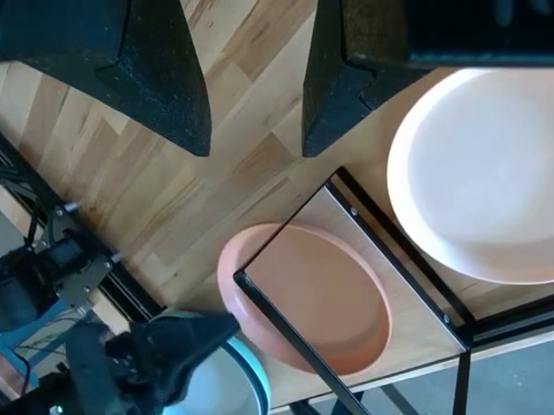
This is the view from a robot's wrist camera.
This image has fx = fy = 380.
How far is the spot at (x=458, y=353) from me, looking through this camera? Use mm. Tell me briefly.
339 mm from the camera.
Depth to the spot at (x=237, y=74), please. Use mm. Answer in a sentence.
That's 368 mm.
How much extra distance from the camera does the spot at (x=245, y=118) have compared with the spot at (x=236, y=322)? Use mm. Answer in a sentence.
Depth difference is 70 mm.
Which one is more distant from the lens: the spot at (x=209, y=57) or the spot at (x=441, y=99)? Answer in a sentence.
The spot at (x=209, y=57) is farther.
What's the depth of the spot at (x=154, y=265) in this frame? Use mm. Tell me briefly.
577 mm or so.
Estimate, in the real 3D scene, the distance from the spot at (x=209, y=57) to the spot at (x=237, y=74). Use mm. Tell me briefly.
Somewhere around 35 mm.
